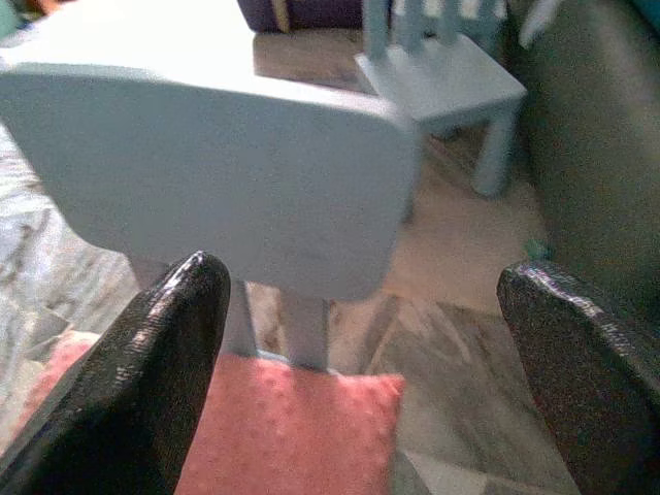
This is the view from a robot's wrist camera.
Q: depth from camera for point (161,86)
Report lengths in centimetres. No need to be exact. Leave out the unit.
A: 27
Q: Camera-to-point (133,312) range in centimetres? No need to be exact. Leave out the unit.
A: 7
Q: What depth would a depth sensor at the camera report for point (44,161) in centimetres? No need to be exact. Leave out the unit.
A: 36
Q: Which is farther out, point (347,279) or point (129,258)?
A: point (129,258)
